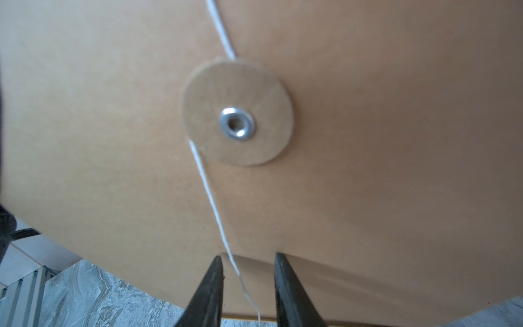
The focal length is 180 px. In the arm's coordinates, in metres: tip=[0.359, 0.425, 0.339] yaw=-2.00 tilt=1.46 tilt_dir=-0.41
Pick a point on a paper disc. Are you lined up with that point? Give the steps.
Paper disc: pixel (238, 113)
Where the gripper would land if lowered straight down: (252, 265)
Error right in the picture ≈ 0.006 m, after correcting for the viewing angle (in raw pixels, the point is left of the landing spot)
Error up in the picture ≈ -0.002 m
Picture right, in the arm's axes = (cos(yaw), sin(yaw)) = (cos(-2.00), sin(-2.00)) = (-0.416, -0.909)
Picture up, in the arm's axes = (-sin(yaw), cos(yaw)) = (0.909, -0.416)
Move = error right × picture right + error up × picture up = 0.006 × (-0.416, -0.909) + (-0.002) × (0.909, -0.416) = (-0.004, -0.005) m
Goal = tip + move = (0.359, 0.425) + (-0.004, -0.005) = (0.355, 0.420) m
Length of the move = √((-0.004)² + (-0.005)²) = 0.006 m
Lined up (within 0.02 m)? 0.006 < 0.02, so yes
